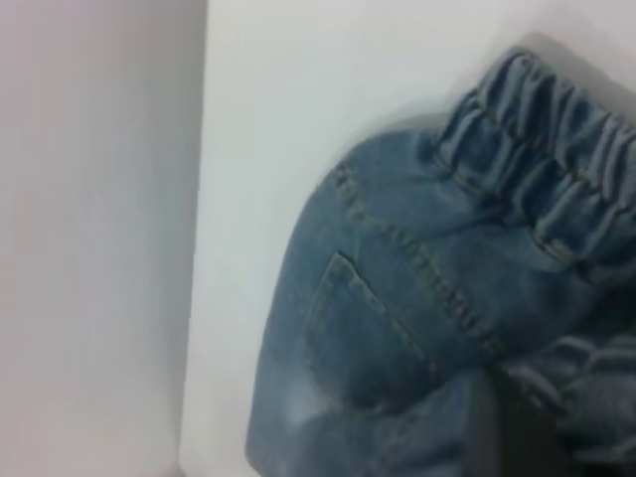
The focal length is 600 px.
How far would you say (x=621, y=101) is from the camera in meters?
0.24

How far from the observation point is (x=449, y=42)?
11.80 inches

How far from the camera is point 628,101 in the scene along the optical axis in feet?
0.80

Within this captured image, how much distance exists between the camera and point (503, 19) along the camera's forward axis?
27.1 cm

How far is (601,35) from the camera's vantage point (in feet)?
0.79

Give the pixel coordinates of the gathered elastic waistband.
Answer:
(556, 170)

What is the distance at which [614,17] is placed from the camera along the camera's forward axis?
9.17 inches

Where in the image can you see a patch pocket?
(367, 339)
